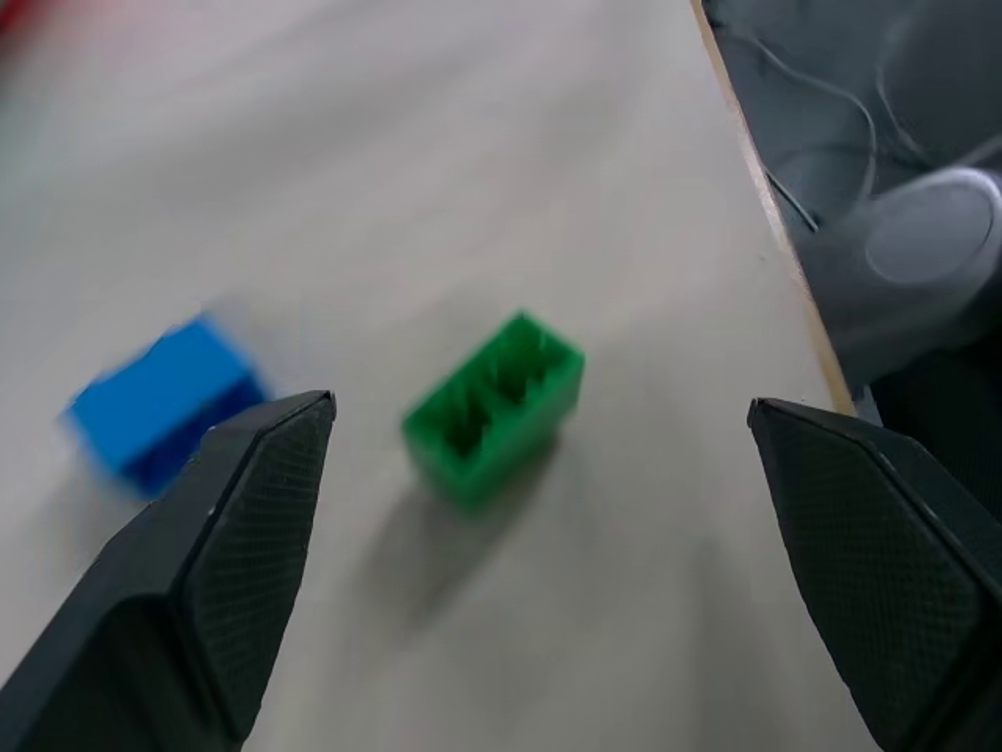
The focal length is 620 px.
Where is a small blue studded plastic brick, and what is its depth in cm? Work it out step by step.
Position in the image: (158, 400)
Edges: (99, 461), (230, 345)
Size in the image = sqrt((230 - 99)**2 + (461 - 345)**2) = 175 px
Real size ~ 3.1 cm
Depth = focal length * real size / size in the image = 620 * 3.1 / 175 = 11.0 cm
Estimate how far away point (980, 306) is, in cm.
30.5
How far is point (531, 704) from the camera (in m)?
0.100
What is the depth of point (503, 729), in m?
0.098
